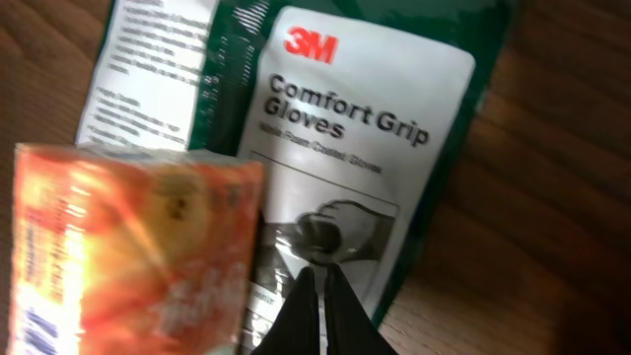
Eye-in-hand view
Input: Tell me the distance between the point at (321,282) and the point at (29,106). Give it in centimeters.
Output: Roughly 15.0 centimeters in a straight line.
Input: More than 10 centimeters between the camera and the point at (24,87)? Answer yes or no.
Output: yes
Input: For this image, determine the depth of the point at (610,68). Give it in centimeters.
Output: Roughly 8.7 centimeters from the viewpoint.
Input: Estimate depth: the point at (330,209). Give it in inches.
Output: Approximately 3.7 inches.
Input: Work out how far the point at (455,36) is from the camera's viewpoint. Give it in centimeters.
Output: Roughly 9.1 centimeters.
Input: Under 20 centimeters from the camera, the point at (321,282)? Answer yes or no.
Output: yes
